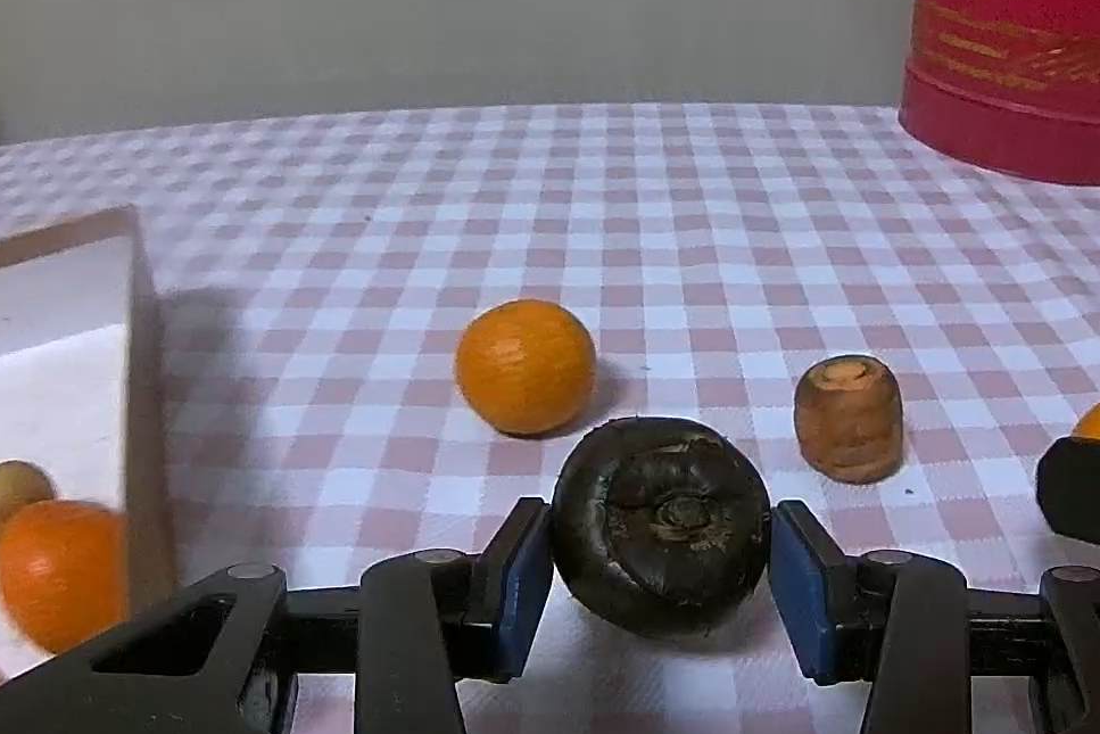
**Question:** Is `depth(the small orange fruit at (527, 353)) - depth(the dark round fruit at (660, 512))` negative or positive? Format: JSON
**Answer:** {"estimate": "positive"}

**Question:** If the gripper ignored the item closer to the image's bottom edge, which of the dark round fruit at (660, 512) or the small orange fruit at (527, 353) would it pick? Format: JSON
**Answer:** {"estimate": "the small orange fruit"}

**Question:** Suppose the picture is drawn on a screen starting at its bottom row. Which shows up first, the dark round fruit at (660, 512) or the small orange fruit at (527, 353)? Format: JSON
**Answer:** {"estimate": "the dark round fruit"}

